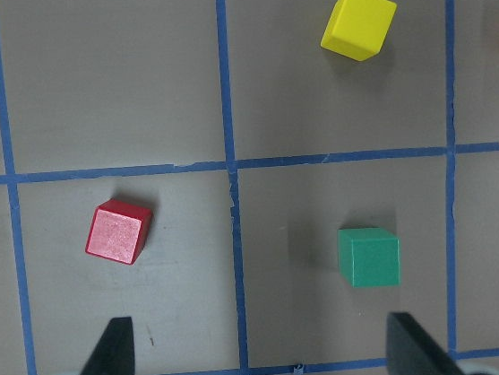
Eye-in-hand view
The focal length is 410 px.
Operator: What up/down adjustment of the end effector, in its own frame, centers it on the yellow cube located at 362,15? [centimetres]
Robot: 18.2 centimetres up
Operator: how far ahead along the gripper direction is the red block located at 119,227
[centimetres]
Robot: Approximately 24.8 centimetres
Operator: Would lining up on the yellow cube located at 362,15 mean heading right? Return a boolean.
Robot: True
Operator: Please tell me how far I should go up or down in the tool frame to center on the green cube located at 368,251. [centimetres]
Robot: 4.7 centimetres down
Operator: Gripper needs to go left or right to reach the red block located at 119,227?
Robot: Left
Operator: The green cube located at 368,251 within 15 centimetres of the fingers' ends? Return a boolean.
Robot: False
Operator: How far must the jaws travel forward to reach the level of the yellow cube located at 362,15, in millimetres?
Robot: Approximately 250 millimetres
